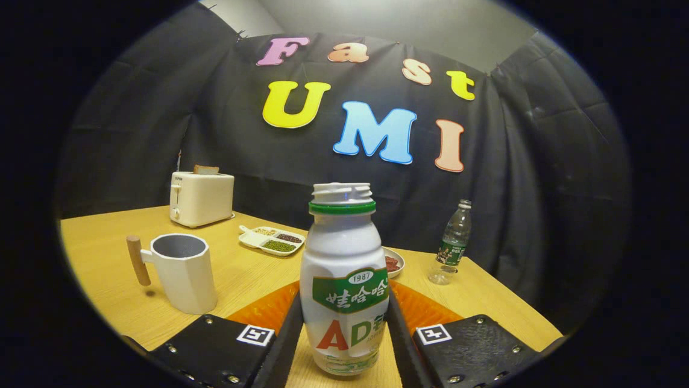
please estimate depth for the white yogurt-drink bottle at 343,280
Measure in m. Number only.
0.088
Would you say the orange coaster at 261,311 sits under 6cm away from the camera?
no
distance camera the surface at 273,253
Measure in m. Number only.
0.377
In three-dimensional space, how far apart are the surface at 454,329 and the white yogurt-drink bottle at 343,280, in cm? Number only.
6.2
